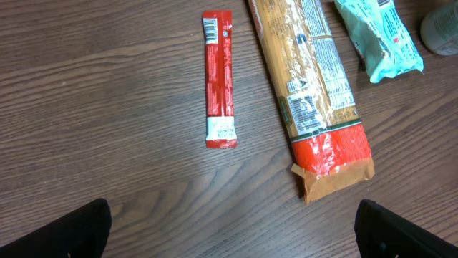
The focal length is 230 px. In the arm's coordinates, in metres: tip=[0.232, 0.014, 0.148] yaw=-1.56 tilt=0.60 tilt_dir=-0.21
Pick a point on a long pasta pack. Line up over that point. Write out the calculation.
Long pasta pack: pixel (331, 149)
Going straight down, the gripper lands at: (207, 179)
Error right in the picture: about 0.128 m
Error up in the picture: about 0.032 m
Picture right, in the arm's axes = (cos(yaw), sin(yaw)) = (cos(-1.56), sin(-1.56)) = (0.011, -1.000)
Picture up, in the arm's axes = (-sin(yaw), cos(yaw)) = (1.000, 0.011)
Move = error right * picture right + error up * picture up = 0.128 * (0.011, -1.000) + 0.032 * (1.000, 0.011) = (0.033, -0.128) m
New position = tip + move = (0.232, 0.014) + (0.033, -0.128) = (0.265, -0.114) m
Length of the move = sqrt(0.033^2 + (-0.128)^2) = 0.132 m
Lined up before the move (within 0.02 m)? 0.132 >= 0.02, so no
